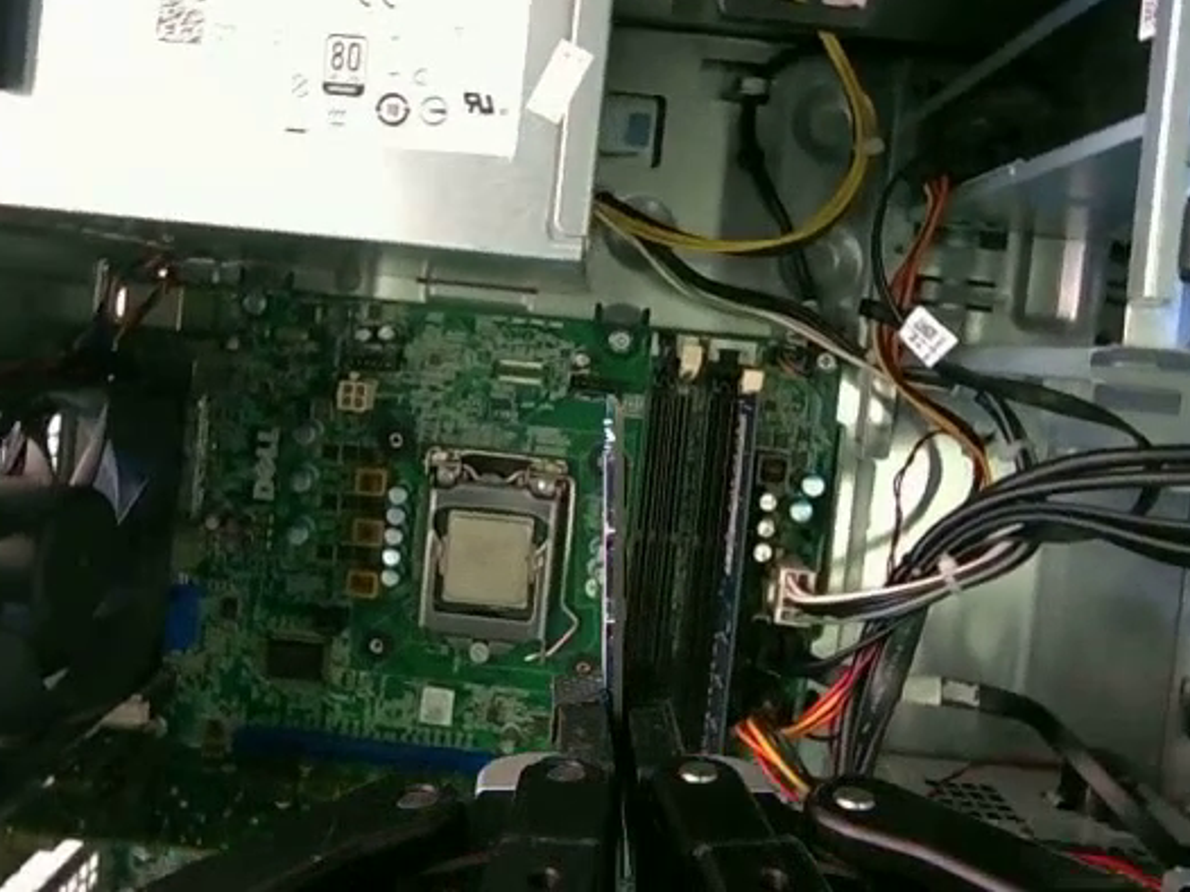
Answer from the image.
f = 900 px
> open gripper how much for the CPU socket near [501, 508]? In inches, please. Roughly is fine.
Maybe 2 inches.
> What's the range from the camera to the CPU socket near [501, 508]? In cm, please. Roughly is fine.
32 centimetres.
